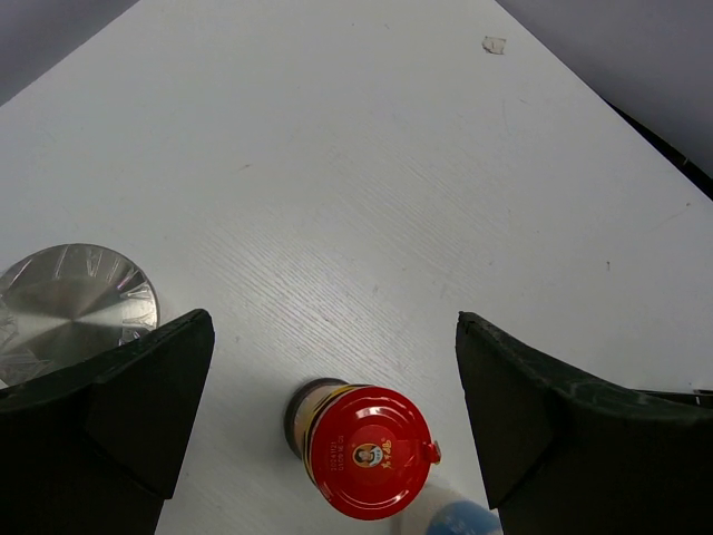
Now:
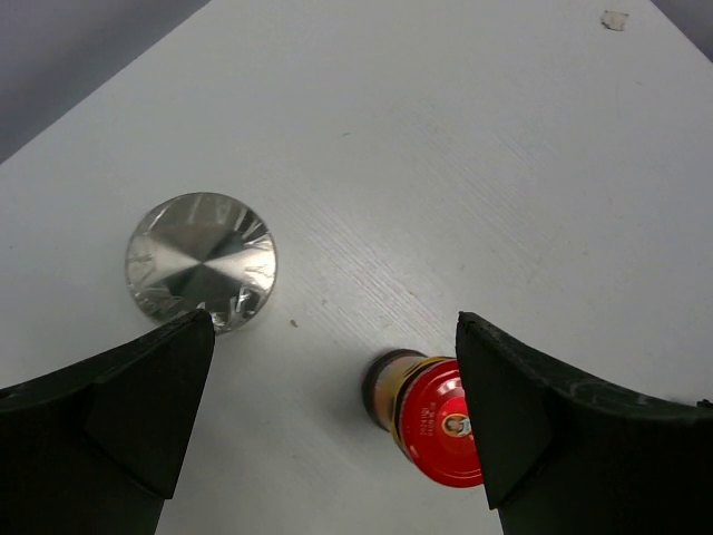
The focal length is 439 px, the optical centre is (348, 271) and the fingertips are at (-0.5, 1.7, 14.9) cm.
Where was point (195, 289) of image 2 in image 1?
[66, 349]
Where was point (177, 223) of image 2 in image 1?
[41, 280]
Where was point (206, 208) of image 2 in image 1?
[74, 261]
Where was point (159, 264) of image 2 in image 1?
[22, 327]
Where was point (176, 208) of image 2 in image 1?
[39, 264]
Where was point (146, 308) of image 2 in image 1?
[8, 377]
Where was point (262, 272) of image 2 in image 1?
[142, 323]
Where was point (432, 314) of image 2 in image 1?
[350, 339]
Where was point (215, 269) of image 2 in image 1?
[88, 325]
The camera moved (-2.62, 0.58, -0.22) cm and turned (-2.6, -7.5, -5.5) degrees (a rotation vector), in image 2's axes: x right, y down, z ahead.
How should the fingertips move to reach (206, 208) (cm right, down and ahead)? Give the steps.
In image 1: (74, 261)
Lens distortion: small
Without the rotation = (74, 261) rotated by (2.6, 7.5, 5.5) degrees = (150, 220)
Parallax in x = 150 - 206 = -56 px
Pixels from centre = 150 - 348 = -198 px
Depth = (focal length * move right - pixels from centre * move ahead) / parallax = (439 * (-2.62) - (-198) * (-0.22)) / (-56) = (-1150.18 - 43.56) / (-56) = -1193.74 / (-56) = 21.3 cm
Right of the camera = (x - centre x) * depth / focal length = (206 - 348) * 21.3 / 439 = -6.9 cm
Down from the camera = (y - centre y) * depth / focal length = (208 - 271) * 21.3 / 439 = -3.1 cm
From the fingertips = (right, down, depth) - fingertips = (-6.9, -3.1, 21.3) - (-0.5, 1.7, 14.9) = (-6.4, -4.8, 6.4) cm
Would the fingertips close on that exact spot? no
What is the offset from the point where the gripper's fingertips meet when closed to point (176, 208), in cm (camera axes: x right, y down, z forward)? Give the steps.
In image 1: (39, 264)
Lens distortion: small
Without the rotation = (39, 264) rotated by (2.6, 7.5, 5.5) degrees = (120, 221)
Parallax in x = 120 - 176 = -56 px
Pixels from centre = 120 - 348 = -228 px
Depth = (focal length * move right - pixels from centre * move ahead) / parallax = (439 * (-2.62) - (-228) * (-0.22)) / (-56) = (-1150.18 - 50.16) / (-56) = -1200.34 / (-56) = 21.4 cm
Right of the camera = (x - centre x) * depth / focal length = (176 - 348) * 21.4 / 439 = -8.4 cm
Down from the camera = (y - centre y) * depth / focal length = (208 - 271) * 21.4 / 439 = -3.1 cm
From the fingertips = (right, down, depth) - fingertips = (-8.4, -3.1, 21.4) - (-0.5, 1.7, 14.9) = (-7.9, -4.8, 6.5) cm
Would the fingertips close on that exact spot? no
